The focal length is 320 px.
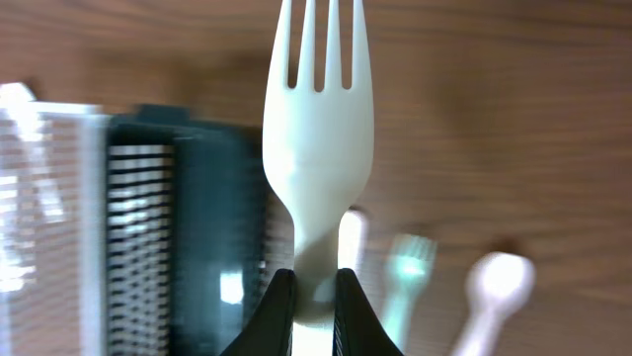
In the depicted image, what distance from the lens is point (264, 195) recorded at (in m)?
0.317

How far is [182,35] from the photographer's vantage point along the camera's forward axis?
32.0cm

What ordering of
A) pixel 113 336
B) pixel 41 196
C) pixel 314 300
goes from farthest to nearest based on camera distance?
pixel 41 196 → pixel 113 336 → pixel 314 300

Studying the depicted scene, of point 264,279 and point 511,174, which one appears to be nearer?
point 511,174

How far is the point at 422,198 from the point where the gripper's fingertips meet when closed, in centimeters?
20.6

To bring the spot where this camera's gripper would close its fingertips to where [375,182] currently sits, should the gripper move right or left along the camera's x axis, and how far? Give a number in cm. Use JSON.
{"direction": "right", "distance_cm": 5.6}

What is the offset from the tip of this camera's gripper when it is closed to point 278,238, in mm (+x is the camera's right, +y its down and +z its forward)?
(-34, 27, 223)

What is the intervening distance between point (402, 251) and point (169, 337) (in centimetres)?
27.6

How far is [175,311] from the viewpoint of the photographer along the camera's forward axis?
1.174 feet

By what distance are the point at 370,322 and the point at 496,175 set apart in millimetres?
239

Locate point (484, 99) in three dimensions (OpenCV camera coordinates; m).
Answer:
(0.138, -0.062, 0.256)

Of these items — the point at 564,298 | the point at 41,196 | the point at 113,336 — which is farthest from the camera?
the point at 41,196

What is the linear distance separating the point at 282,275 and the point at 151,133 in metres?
0.264

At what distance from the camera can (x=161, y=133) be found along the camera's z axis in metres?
0.313

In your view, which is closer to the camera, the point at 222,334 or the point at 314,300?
the point at 314,300

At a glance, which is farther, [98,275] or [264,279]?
[264,279]

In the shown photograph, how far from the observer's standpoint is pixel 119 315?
0.291 meters

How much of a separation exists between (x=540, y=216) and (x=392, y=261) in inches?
4.89

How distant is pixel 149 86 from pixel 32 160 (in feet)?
0.655

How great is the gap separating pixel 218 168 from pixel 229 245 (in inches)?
3.16

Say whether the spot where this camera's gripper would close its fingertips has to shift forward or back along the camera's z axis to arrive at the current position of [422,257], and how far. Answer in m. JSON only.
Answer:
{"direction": "forward", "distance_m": 0.187}

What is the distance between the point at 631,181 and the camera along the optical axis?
23.6cm

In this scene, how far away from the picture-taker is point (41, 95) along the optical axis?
37.8 cm

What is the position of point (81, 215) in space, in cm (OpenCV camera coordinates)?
(-27.8, 4.6, 38.1)

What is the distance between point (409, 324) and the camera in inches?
11.49

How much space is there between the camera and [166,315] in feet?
1.150

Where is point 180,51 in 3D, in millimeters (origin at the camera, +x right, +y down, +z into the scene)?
(-135, -126, 323)
